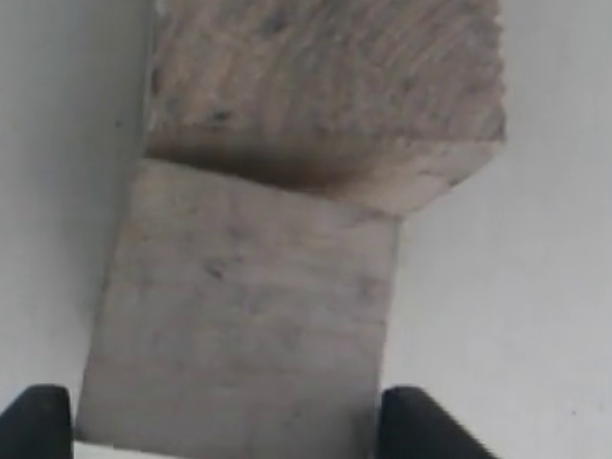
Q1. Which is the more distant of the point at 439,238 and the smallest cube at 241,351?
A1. I'd go with the point at 439,238.

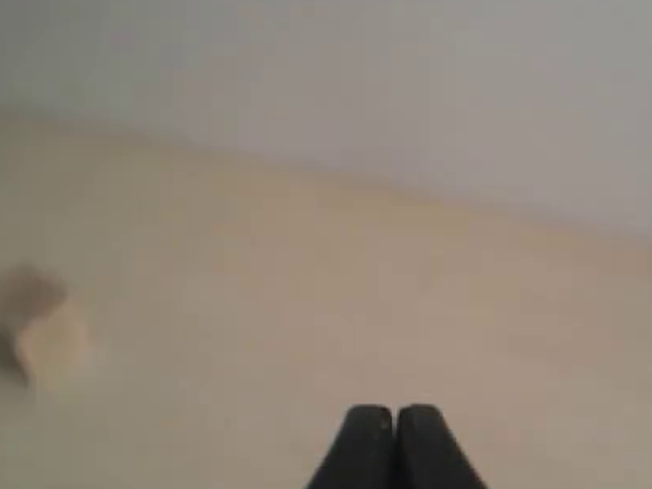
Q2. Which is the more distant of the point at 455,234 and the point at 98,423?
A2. I'd go with the point at 455,234.

